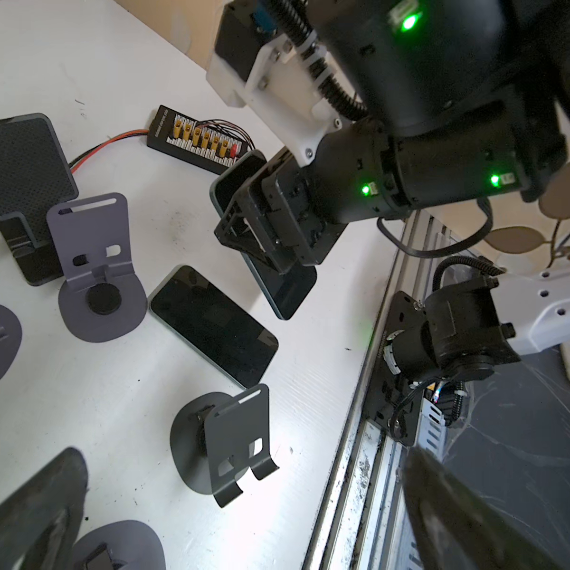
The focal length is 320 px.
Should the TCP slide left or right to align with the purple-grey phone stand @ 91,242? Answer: left
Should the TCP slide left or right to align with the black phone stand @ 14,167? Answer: left
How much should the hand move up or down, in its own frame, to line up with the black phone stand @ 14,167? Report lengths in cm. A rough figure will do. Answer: 5 centimetres up
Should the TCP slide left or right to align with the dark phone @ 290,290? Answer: right
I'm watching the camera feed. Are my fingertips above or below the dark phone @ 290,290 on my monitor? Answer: below
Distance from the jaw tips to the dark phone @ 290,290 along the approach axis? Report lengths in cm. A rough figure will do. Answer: 22 centimetres
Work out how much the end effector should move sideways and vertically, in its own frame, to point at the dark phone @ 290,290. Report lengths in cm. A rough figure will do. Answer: 4 centimetres right and 6 centimetres down
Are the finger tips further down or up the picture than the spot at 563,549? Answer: up
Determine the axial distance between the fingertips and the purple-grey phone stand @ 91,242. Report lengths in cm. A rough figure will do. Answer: 19 centimetres
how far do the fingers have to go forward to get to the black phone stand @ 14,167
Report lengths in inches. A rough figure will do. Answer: 8 inches
